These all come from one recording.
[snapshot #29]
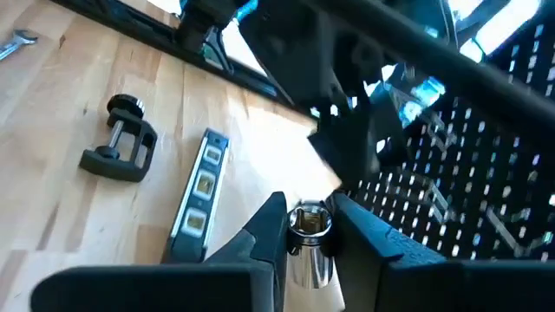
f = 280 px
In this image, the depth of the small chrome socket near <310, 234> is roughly 8.8 centimetres.
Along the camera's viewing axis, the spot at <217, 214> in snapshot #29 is 35.0 centimetres out.
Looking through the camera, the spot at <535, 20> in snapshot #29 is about 29.7 centimetres away.
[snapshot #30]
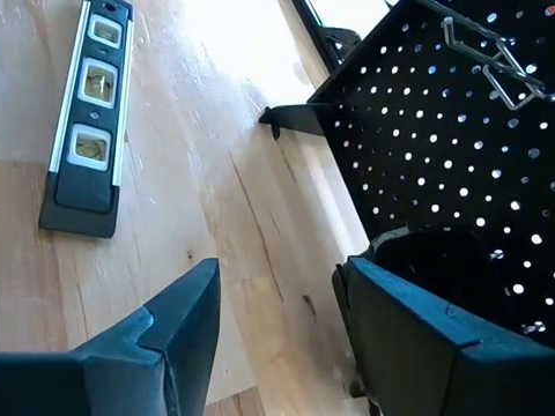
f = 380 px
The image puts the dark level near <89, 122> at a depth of 23.1 centimetres.
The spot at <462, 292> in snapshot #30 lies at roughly 27.8 centimetres from the camera.
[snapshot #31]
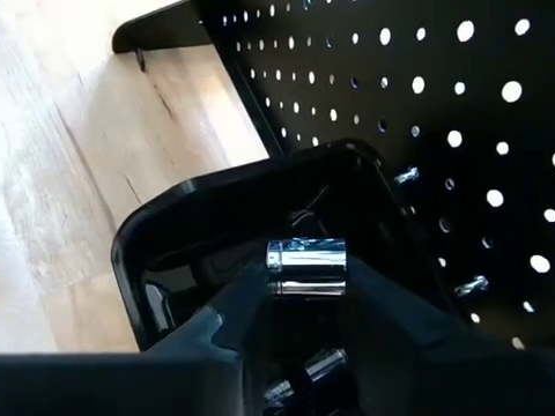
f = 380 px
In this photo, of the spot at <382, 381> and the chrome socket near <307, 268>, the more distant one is the chrome socket near <307, 268>.
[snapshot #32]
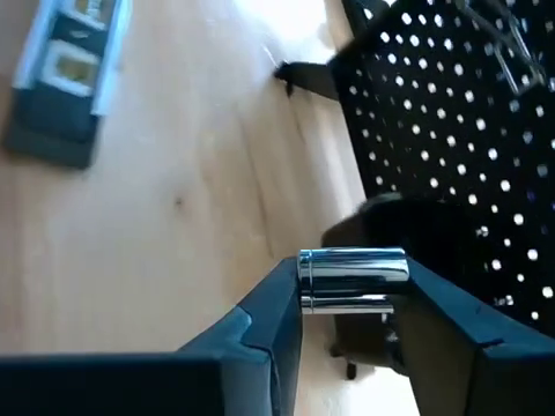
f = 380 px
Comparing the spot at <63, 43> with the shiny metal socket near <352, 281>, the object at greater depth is the spot at <63, 43>.
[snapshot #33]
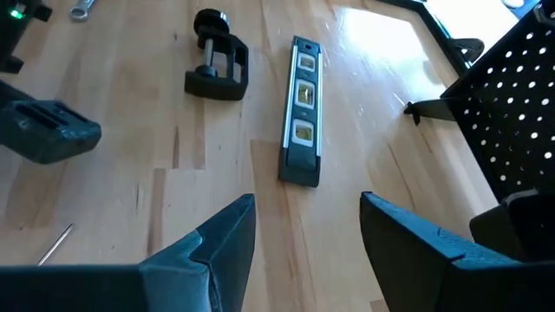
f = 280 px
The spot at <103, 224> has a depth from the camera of 20.2 centimetres.
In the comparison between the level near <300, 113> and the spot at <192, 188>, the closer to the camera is the spot at <192, 188>.
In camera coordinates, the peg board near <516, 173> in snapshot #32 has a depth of 24.5 centimetres.
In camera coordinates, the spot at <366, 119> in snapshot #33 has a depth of 35.8 centimetres.
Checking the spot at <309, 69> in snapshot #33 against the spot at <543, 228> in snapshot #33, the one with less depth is the spot at <543, 228> in snapshot #33.
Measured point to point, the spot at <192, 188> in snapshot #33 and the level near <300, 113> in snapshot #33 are 13.9 centimetres apart.
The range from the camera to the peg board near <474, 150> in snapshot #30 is 28.8 centimetres.
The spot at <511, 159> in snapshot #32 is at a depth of 24.7 centimetres.
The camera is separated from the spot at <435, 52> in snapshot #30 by 31.1 centimetres.
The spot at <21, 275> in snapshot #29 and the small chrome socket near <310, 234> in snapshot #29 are 24.3 centimetres apart.
